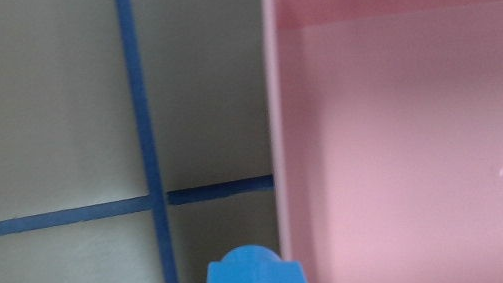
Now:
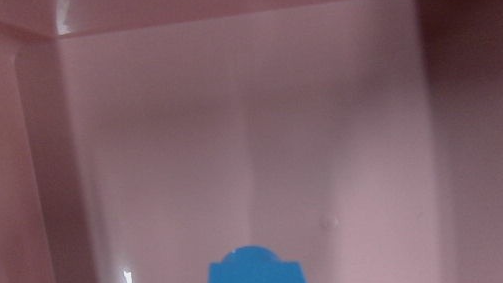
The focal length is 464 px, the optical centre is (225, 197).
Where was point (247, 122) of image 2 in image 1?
[436, 89]
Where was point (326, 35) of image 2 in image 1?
[500, 22]
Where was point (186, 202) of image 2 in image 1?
[384, 152]
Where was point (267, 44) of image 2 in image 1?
[455, 28]
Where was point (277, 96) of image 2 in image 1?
[460, 69]
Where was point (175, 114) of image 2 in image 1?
[380, 82]
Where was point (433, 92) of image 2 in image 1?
out of view
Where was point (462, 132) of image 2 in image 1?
out of view
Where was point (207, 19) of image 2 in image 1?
[411, 8]
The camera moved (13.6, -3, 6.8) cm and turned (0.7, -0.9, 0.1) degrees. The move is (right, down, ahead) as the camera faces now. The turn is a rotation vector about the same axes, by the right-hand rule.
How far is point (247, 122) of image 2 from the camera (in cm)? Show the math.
In image 1: (436, 89)
Lens distortion: small
With the camera's turn undone = (436, 89) rotated by (-0.7, 0.9, -0.1) degrees = (444, 94)
Disparity in x = 444 − 247 = 197 px
Pixels from centre = 444 − 225 = 219 px
Depth = (focal length × move right − pixels from centre × move ahead) / disparity = (464 × 13.6 − 219 × 6.8) / 197 = (6310.4 − 1489.2) / 197 = 4821.2 / 197 = 24.5 cm
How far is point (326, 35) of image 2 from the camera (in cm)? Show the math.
In image 1: (500, 22)
Lens distortion: small
With the camera's turn undone = (500, 22) rotated by (-0.7, 0.9, -0.1) degrees = (508, 26)
Disparity in x = 508 − 326 = 182 px
Pixels from centre = 508 − 225 = 283 px
Depth = (focal length × move right − pixels from centre × move ahead) / disparity = (464 × 13.6 − 283 × 6.8) / 182 = (6310.4 − 1924.4) / 182 = 4386 / 182 = 24.1 cm
